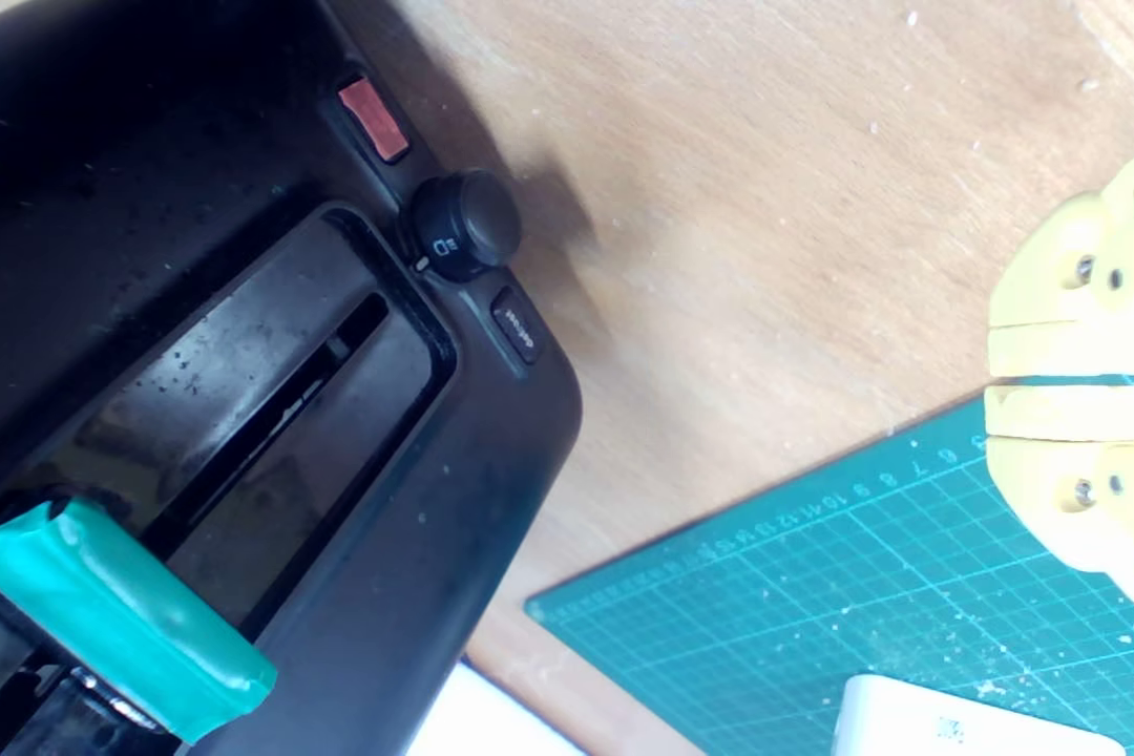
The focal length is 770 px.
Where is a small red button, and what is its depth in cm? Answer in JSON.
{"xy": [372, 118], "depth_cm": 26.1}
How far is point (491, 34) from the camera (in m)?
0.29
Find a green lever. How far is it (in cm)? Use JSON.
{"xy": [117, 618], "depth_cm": 15.8}
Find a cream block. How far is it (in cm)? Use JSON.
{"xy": [956, 725], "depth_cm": 40.3}
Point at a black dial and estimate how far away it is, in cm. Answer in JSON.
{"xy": [464, 224], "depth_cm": 25.8}
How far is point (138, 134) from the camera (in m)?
0.20
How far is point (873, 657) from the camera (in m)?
0.42
